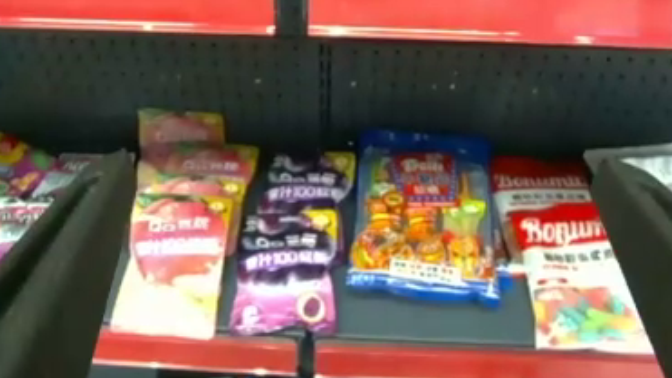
Q1. Give the 3D distance separating the point at 252,174 and the point at 511,348. Give it in millimetres.
A1. 357

Q2. Estimate the real-world distance between the point at 325,342 and the point at 129,362. Give it in millimetres.
A2. 210

Q3. Tell me if the point at 125,353 is nearer to the camera than 1000mm.
A3. yes

